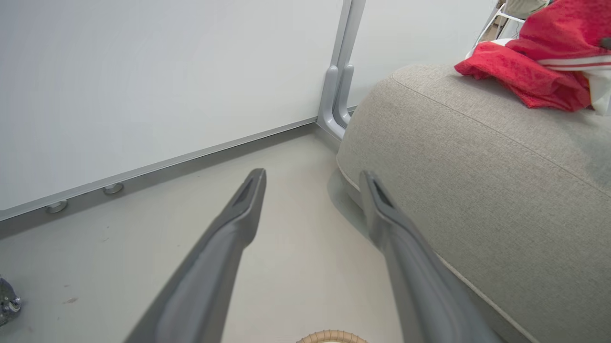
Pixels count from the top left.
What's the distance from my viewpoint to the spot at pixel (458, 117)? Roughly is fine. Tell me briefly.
Looks like 32 cm.
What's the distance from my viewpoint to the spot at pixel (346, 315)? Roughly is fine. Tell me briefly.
Looks like 40 cm.
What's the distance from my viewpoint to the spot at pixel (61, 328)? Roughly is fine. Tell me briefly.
Looks like 31 cm.
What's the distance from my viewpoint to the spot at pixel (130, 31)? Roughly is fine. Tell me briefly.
Looks like 32 cm.
